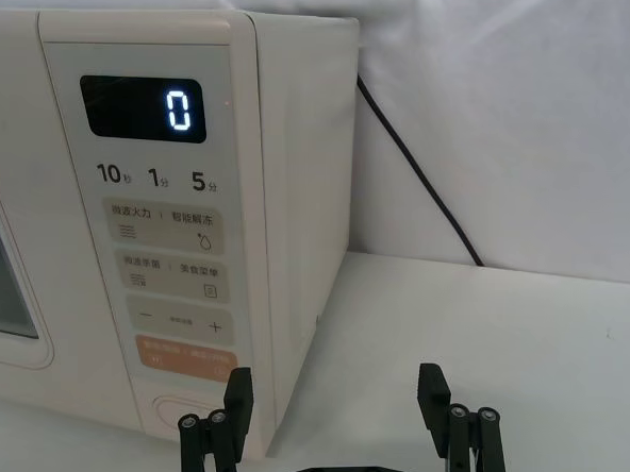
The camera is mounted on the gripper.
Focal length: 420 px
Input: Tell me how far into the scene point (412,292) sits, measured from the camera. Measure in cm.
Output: Close to 43.9 centimeters.
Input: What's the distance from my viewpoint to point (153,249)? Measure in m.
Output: That's 0.196 meters.
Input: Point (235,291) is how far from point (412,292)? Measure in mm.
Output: Approximately 283 millimeters.
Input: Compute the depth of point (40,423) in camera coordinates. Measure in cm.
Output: It's about 29.2 centimeters away.
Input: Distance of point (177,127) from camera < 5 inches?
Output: No
